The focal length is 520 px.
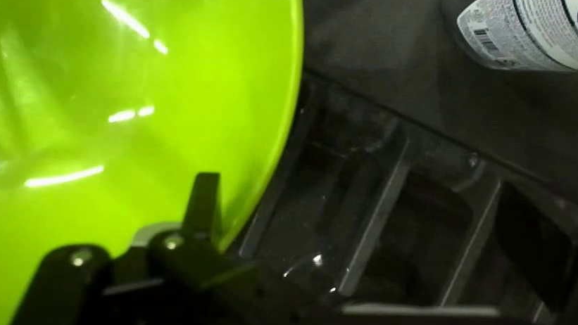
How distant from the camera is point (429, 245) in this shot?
0.316m

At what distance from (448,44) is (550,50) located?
85 mm

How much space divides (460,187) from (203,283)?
23.1 cm

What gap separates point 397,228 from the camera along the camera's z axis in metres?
0.310

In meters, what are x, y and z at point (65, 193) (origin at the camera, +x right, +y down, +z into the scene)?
(-0.093, 0.013, 0.211)

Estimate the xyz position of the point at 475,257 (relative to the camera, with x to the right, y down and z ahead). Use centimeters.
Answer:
(10.8, 5.5, 30.6)

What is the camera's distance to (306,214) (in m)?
0.322

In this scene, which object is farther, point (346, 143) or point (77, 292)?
point (346, 143)

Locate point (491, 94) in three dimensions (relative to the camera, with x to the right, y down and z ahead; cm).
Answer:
(15.1, -5.1, 39.3)

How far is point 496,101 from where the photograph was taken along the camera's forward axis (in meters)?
0.395

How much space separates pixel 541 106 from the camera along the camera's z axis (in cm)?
40.7

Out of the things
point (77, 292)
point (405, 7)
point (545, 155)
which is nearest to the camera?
point (77, 292)

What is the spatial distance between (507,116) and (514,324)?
13.12 inches

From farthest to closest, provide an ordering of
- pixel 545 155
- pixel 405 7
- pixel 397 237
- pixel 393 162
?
pixel 545 155 → pixel 405 7 → pixel 397 237 → pixel 393 162

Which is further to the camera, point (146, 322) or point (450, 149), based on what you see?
point (450, 149)

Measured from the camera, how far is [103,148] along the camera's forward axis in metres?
0.219

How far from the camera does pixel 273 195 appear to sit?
0.982 ft

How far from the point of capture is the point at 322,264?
32.3cm

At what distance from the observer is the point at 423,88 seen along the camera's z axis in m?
0.377

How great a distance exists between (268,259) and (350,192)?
65mm

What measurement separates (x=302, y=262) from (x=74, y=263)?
0.233 m

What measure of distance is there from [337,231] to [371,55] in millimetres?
126

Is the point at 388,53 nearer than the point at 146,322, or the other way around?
the point at 146,322
